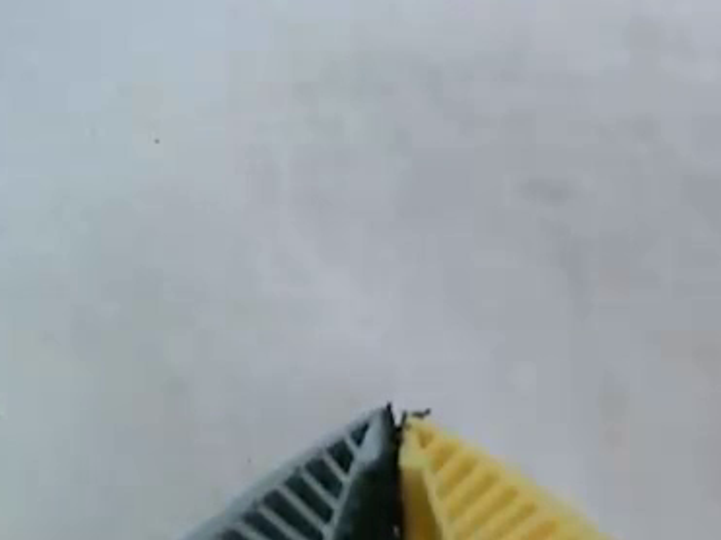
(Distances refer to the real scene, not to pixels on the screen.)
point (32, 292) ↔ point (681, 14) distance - 16.5 cm
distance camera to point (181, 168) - 22.0 cm
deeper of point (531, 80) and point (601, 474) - point (531, 80)
